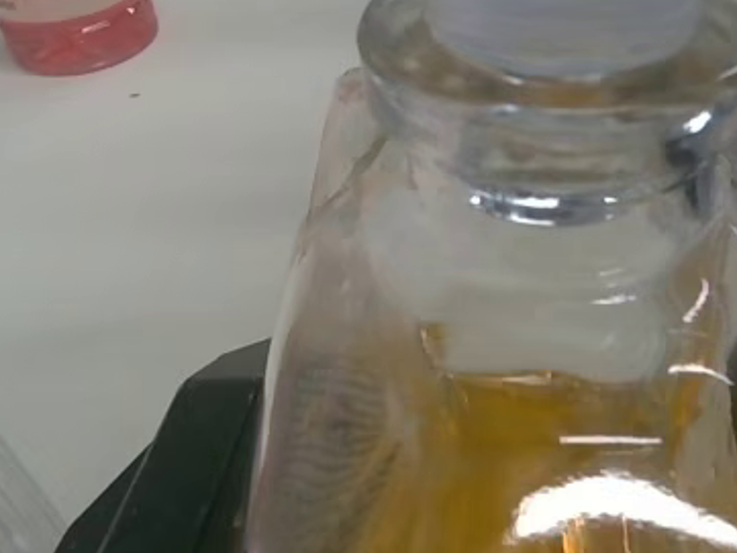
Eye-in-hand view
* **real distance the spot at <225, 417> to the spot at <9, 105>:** 0.316 m
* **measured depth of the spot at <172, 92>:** 0.338 m
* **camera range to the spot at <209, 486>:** 0.067 m
